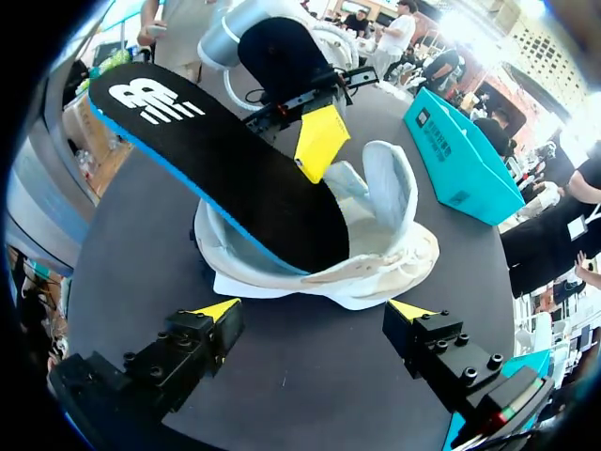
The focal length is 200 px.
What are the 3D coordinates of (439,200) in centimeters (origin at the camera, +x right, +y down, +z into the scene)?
(27.6, -6.7, 36.8)

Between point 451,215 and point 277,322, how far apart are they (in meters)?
0.41

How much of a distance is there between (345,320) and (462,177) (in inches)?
13.75

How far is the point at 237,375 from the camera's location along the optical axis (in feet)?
0.51

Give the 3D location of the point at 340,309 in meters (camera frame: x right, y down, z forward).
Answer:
(0.031, 0.092, 0.218)

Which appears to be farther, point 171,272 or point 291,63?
point 171,272

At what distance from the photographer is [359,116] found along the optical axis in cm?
44.3

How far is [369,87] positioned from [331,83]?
2.297 feet

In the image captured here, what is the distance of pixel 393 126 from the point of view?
1.568ft

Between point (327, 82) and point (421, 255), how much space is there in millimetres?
201

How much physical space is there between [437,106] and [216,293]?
23.95 inches

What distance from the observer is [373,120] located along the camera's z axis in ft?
1.50

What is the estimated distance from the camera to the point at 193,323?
64 mm

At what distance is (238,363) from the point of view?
0.16 metres

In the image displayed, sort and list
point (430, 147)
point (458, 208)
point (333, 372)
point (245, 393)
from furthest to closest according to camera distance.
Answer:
point (430, 147), point (458, 208), point (333, 372), point (245, 393)

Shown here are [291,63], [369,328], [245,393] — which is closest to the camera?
[291,63]

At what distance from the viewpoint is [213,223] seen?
11.8cm

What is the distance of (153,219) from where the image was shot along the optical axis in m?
0.20

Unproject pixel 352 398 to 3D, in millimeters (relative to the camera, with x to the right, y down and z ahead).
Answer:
(45, 198, 168)

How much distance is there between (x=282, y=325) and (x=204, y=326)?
0.14 meters

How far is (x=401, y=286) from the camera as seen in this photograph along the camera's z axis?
0.20 meters

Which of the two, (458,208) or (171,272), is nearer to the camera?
(171,272)

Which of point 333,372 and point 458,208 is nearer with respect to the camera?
point 333,372
